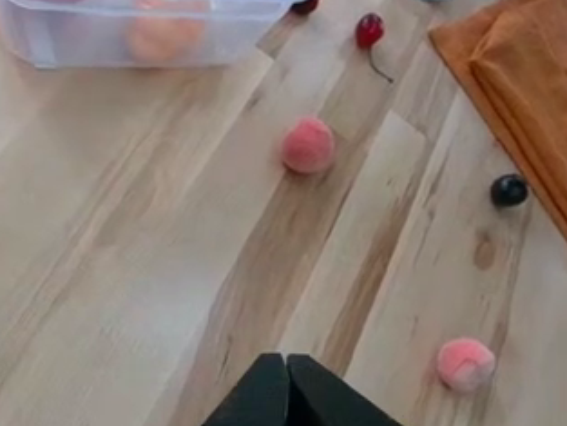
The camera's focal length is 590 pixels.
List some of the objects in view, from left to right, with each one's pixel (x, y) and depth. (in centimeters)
pink fuzzy ball: [308, 147]; 35.5 cm
red object: [370, 28]; 42.6 cm
pink fuzzy ball: [462, 365]; 34.6 cm
black round fruit: [508, 189]; 42.5 cm

